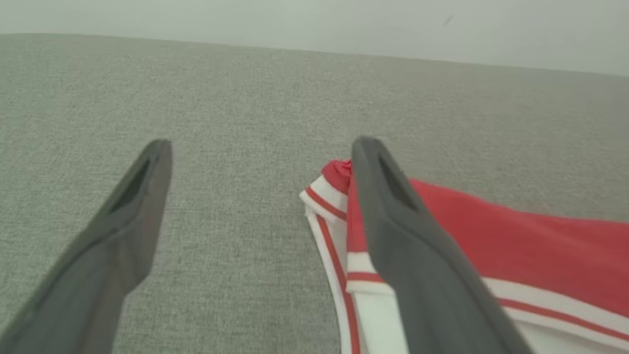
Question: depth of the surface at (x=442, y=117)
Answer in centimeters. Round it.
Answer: 34 centimeters

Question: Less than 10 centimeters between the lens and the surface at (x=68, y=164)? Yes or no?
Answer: no

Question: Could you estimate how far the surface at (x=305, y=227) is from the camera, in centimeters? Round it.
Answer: 23 centimeters

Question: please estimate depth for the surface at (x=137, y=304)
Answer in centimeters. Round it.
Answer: 19 centimeters

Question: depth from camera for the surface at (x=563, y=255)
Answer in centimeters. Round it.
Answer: 22 centimeters

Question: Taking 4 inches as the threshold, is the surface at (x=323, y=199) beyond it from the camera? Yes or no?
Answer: yes

